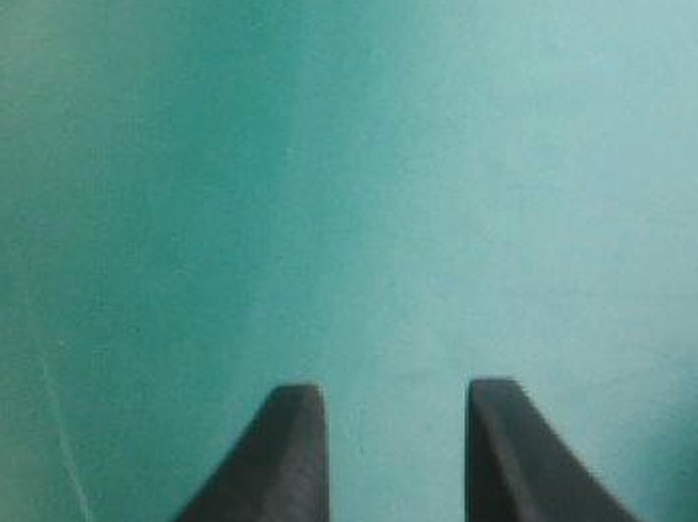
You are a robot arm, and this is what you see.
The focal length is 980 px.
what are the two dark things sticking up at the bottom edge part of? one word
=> Gripper
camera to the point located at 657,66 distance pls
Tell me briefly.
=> Estimated at 27.6cm.
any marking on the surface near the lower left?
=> Yes, there's a thin, pale line running down it.
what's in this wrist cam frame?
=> Two dark gripper fingers reach in from the bottom edge in front of a plain teal-green surface that gets paler toward the right.
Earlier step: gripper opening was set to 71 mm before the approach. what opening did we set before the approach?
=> It was set to 71 mm.
